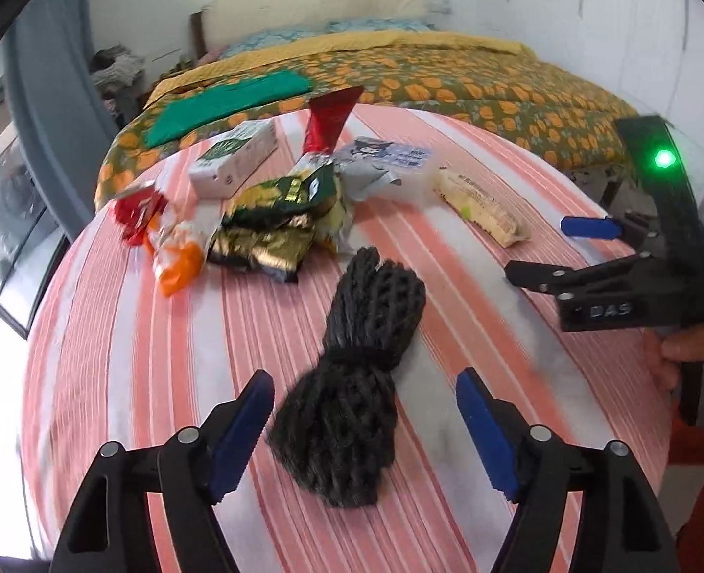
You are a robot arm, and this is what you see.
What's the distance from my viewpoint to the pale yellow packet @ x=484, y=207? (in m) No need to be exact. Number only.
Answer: 0.21
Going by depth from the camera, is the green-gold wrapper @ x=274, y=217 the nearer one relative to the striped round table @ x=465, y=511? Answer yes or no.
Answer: No.
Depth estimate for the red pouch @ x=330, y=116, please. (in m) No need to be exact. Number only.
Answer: 0.20
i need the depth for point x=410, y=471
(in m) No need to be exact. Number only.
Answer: 0.12
